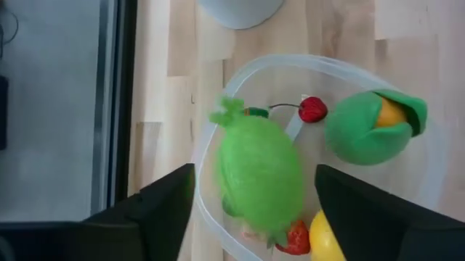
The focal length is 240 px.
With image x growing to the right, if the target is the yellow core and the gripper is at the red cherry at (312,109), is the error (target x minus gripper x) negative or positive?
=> Positive.
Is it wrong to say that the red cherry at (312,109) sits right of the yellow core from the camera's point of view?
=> Yes.
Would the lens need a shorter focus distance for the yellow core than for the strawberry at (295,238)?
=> Yes.
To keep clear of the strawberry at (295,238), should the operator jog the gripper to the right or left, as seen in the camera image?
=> Left.
